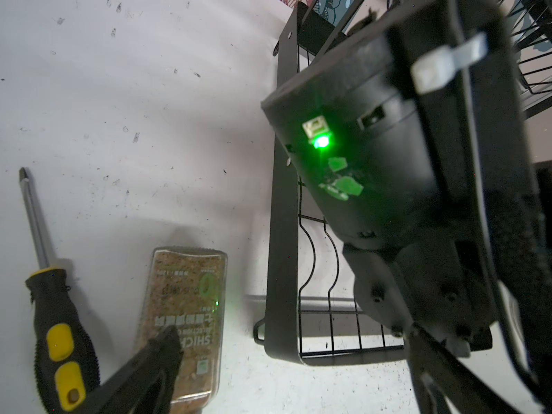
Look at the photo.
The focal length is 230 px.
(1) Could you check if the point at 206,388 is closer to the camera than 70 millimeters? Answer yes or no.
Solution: no
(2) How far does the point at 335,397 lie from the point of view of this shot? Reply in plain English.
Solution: The depth at the point at 335,397 is 229 millimeters.
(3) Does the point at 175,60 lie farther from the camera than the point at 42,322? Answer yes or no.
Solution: yes
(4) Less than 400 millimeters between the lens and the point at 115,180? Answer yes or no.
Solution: yes
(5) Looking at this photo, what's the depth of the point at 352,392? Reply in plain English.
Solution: Seen from the camera, the point at 352,392 lies at a depth of 239 millimeters.
